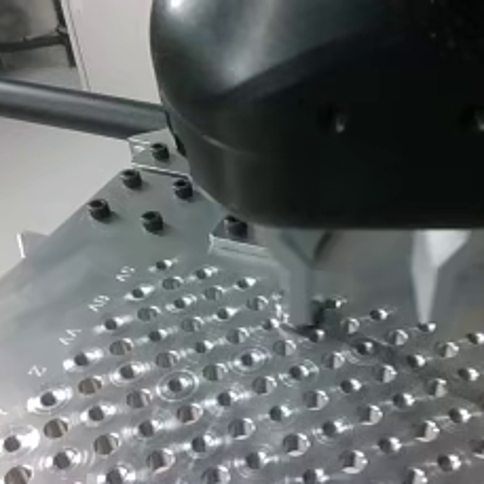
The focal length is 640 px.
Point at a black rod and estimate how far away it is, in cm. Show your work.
Pixel: (72, 110)
Endpoints: (10, 117), (16, 84)
Apparent size = √((16 − 10)² + (117 − 84)²) = 34 px
True size ≈ 2.5 cm
Depth = focal length × true size / apparent size = 640 × 2.5 / 34 = 47.1 cm
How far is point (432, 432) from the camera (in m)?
0.220
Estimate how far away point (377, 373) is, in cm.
24.1
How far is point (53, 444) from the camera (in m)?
0.213
